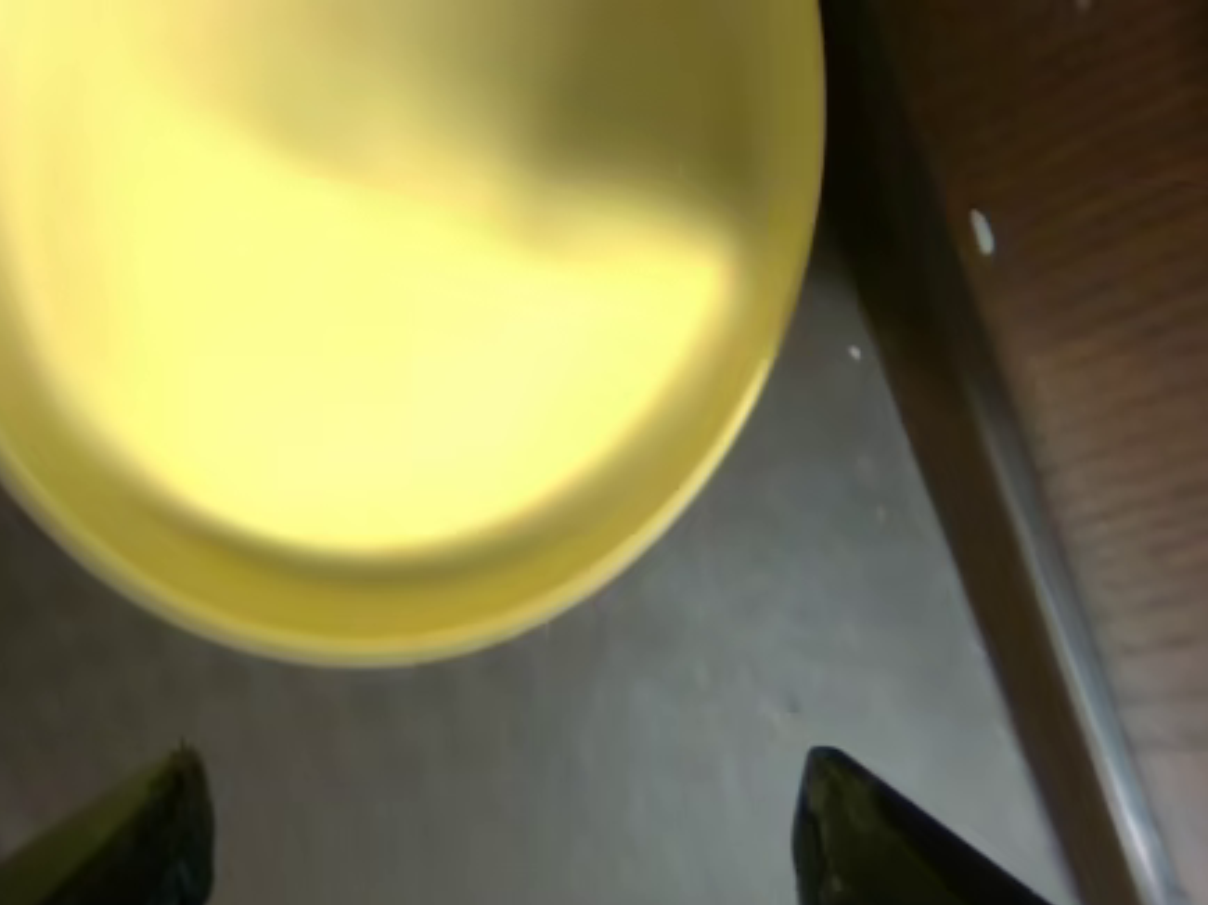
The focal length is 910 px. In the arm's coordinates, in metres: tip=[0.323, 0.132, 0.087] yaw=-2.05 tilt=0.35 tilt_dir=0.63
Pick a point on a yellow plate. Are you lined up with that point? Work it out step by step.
Yellow plate: at (349, 254)
Where the gripper would land: (640, 555)
Offset right in the image ~ -0.059 m
Offset up in the image ~ 0.056 m
Image right, in the arm's axes = (cos(yaw), sin(yaw)) = (cos(-2.05), sin(-2.05)) = (-0.461, -0.887)
Image up, in the arm's axes = (-sin(yaw), cos(yaw)) = (0.887, -0.461)
Move = offset right * image right + offset up * image up = -0.059 * (-0.461, -0.887) + 0.056 * (0.887, -0.461) = (0.077, 0.027) m
Goal = tip + move = (0.323, 0.132) + (0.077, 0.027) = (0.400, 0.159) m
Length of the move = sqrt(0.077**2 + 0.027**2) = 0.082 m
Lined up (within 0.02 m)? 0.082 >= 0.02, so no
